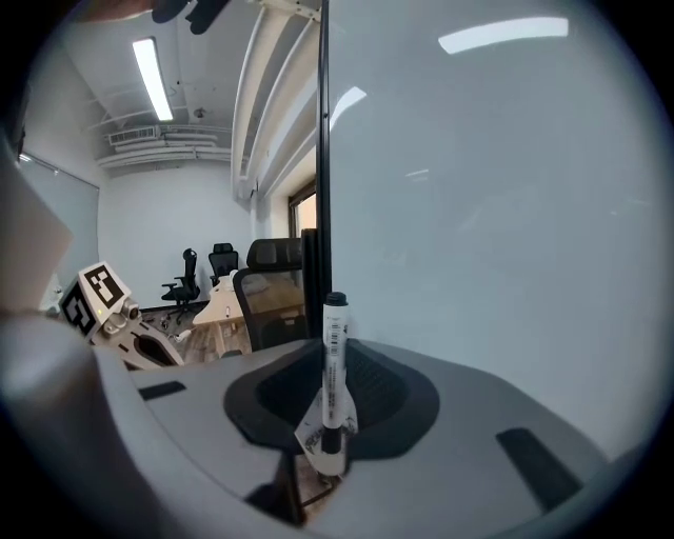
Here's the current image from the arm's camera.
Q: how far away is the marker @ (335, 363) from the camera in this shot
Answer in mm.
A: Estimated at 104 mm.
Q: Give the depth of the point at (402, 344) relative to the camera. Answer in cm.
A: Maybe 9.4 cm.
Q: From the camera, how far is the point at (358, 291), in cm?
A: Estimated at 12.3 cm.
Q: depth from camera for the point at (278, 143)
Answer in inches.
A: The depth is 45.2 in.
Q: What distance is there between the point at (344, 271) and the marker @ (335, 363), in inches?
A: About 2.9 in, straight-line.
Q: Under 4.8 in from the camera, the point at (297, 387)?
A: yep
